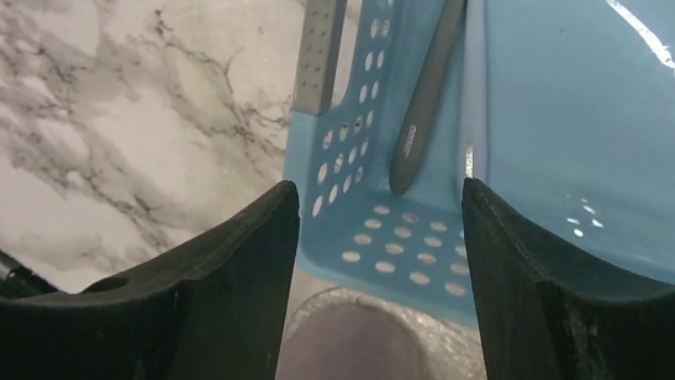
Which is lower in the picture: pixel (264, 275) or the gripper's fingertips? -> Pixel (264, 275).
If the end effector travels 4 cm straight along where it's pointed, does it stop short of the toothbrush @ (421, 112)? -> Yes.
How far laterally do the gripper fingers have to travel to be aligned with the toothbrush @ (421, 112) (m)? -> Right: 0.018 m.
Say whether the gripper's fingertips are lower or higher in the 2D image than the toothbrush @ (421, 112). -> Lower.
